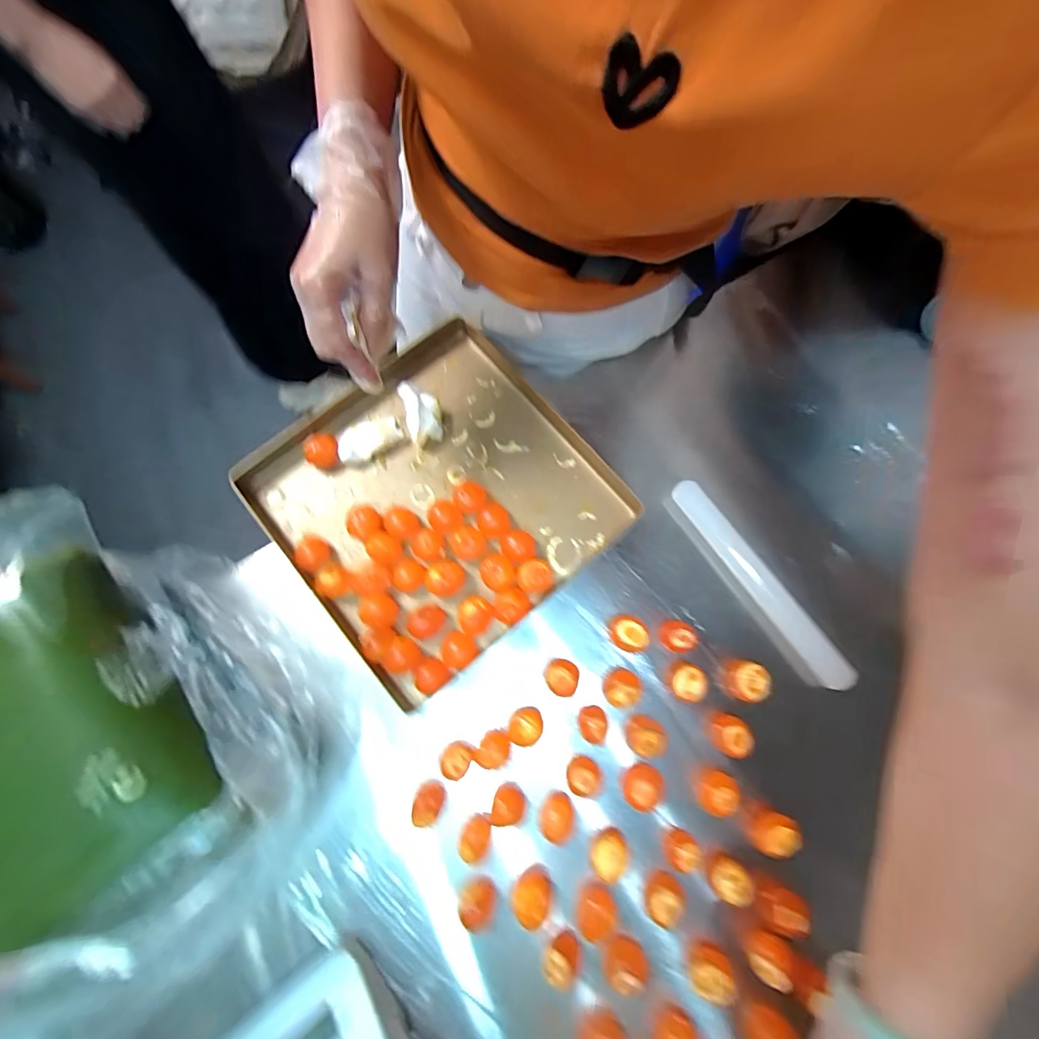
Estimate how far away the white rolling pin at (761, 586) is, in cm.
41.7
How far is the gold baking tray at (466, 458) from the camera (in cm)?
43.7
